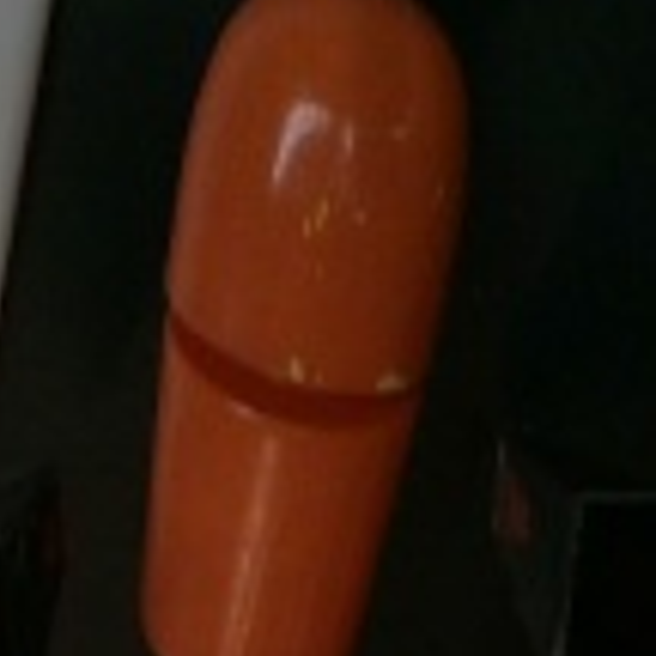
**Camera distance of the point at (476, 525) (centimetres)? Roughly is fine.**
roughly 15 cm

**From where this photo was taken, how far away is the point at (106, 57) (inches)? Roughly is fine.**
roughly 5 in

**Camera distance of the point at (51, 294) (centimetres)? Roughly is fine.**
roughly 15 cm

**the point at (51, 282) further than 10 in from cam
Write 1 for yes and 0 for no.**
0

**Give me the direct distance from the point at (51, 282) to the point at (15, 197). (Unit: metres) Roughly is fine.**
roughly 0.01 m

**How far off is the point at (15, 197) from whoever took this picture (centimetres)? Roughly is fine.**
roughly 14 cm

